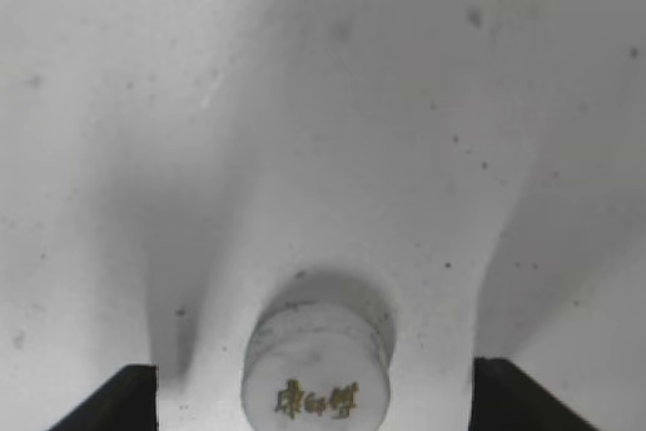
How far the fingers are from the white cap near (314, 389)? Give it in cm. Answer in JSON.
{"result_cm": 1.2}
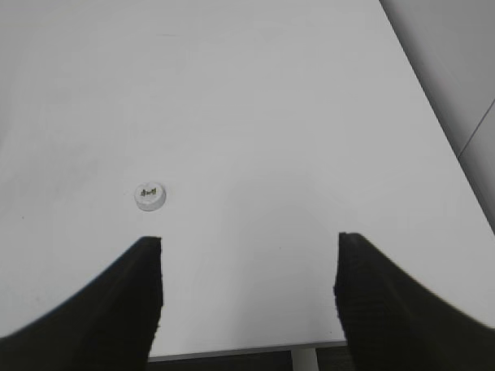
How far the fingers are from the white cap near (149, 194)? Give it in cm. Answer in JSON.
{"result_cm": 28.9}
